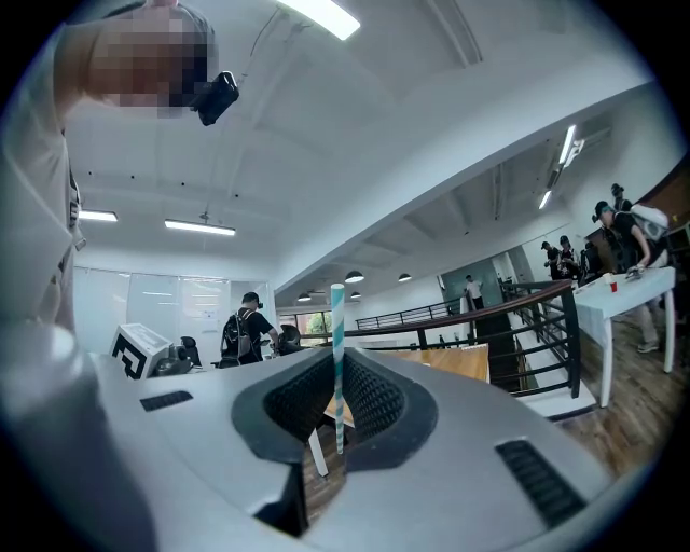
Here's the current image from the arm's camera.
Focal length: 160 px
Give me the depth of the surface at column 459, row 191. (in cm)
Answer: 362.6 centimetres
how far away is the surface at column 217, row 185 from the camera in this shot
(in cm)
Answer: 249.6 centimetres
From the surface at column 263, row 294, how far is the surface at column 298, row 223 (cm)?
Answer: 202.9 centimetres
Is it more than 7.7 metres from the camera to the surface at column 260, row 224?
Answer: Nope
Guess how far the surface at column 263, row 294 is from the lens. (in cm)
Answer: 394.4 centimetres
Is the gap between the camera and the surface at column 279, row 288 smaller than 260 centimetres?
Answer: Nope
